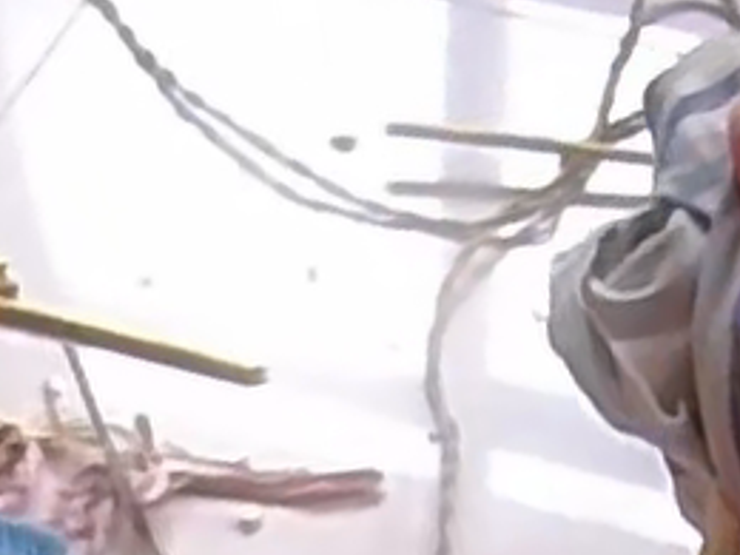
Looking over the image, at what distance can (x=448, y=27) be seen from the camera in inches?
48.92

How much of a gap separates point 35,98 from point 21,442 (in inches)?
9.98

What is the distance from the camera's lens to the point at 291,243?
1.113m

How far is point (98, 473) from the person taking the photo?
96.4 centimetres

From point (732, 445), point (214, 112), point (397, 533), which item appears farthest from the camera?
point (214, 112)

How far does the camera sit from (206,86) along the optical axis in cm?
118.9

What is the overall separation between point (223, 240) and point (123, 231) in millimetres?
56

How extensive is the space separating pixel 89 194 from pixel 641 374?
0.820m

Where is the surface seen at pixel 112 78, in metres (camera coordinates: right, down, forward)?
(-0.156, -0.121, 1.182)

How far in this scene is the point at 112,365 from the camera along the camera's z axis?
1018mm

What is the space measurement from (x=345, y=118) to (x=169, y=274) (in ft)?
0.581

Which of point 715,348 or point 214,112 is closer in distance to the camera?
point 715,348

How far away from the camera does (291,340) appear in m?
1.054

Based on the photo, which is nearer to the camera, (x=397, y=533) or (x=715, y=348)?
(x=715, y=348)

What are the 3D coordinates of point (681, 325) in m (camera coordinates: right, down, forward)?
(0.052, 0.008, 0.316)

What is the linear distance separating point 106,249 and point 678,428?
79.1 cm

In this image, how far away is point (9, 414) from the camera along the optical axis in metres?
0.994

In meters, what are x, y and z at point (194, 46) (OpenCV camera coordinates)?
(-0.109, -0.145, 1.215)

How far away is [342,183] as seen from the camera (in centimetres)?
114.8

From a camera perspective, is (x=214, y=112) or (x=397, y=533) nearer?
(x=397, y=533)

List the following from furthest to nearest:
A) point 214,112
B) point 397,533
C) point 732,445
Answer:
point 214,112
point 397,533
point 732,445

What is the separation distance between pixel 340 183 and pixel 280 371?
6.21 inches

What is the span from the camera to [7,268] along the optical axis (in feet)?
3.459
